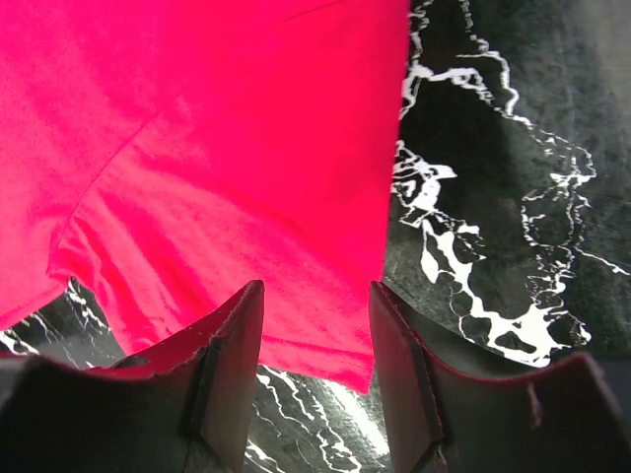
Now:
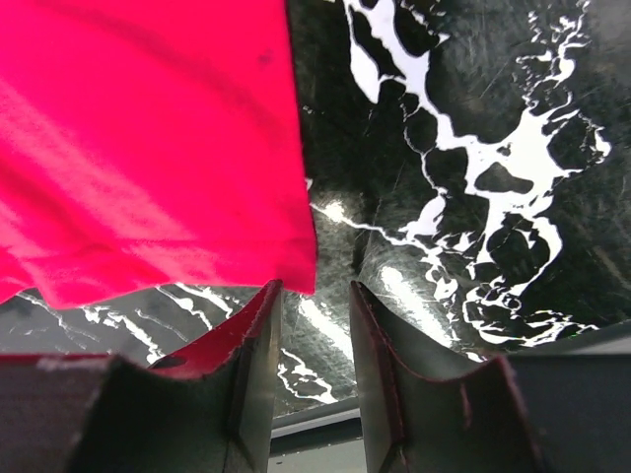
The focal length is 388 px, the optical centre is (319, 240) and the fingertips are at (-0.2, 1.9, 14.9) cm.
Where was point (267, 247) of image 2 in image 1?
[338, 353]
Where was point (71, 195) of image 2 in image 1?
[210, 296]
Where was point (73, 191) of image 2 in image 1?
[213, 294]
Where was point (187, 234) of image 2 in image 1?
[283, 335]
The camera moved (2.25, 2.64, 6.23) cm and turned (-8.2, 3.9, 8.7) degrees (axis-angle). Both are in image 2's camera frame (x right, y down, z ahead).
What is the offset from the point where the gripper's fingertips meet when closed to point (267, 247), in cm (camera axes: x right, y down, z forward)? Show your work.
Match in image 1: (338, 353)
Lens distortion: small
Without the rotation = (338, 353) rotated by (8.2, -3.9, -8.7) degrees = (324, 293)
Parallax in x = 324 − 267 = 57 px
Pixels from centre = 324 − 319 = 5 px
Depth = (focal length × move right − pixels from centre × move ahead) ÷ parallax = (388 × 2.25 − 5 × 6.23) ÷ 57 = (873 − 31.15) ÷ 57 = 841.85 ÷ 57 = 14.8 cm
Right of the camera = (x − centre x) × depth ÷ focal length = (267 − 319) × 14.8 ÷ 388 = -2.0 cm
Down from the camera = (y − centre y) × depth ÷ focal length = (247 − 240) × 14.8 ÷ 388 = 0.3 cm
From the fingertips = (right, down, depth) − fingertips = (-2.0, 0.3, 14.8) − (-0.2, 1.9, 14.9) = (-1.8, -1.6, -0.1) cm
Between the fingers? maybe
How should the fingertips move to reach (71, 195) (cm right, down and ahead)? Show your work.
Match in image 1: (210, 296)
Lens distortion: small
Without the rotation = (210, 296) rotated by (8.2, -3.9, -8.7) degrees = (188, 259)
Parallax in x = 188 − 71 = 117 px
Pixels from centre = 188 − 319 = -131 px
Depth = (focal length × move right − pixels from centre × move ahead) ÷ parallax = (388 × 2.25 − (-131) × 6.23) ÷ 117 = (873 − (-816.13)) ÷ 117 = 1689.13 ÷ 117 = 14.4 cm
Right of the camera = (x − centre x) × depth ÷ focal length = (71 − 319) × 14.4 ÷ 388 = -9.2 cm
Down from the camera = (y − centre y) × depth ÷ focal length = (195 − 240) × 14.4 ÷ 388 = -1.7 cm
From the fingertips = (right, down, depth) − fingertips = (-9.2, -1.7, 14.4) − (-0.2, 1.9, 14.9) = (-9.0, -3.6, -0.5) cm
Between the fingers? no
